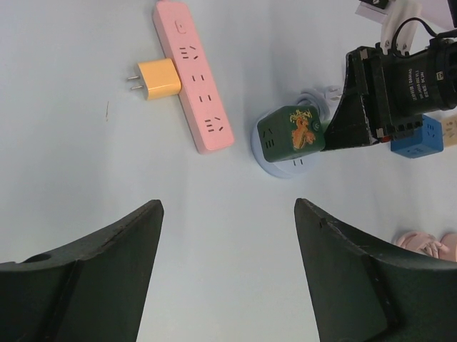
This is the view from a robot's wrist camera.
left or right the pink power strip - Left.
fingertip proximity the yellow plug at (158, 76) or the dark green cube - The dark green cube.
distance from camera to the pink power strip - 35.6 centimetres.
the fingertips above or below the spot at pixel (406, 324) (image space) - Above.
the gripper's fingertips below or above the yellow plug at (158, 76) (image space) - Below.
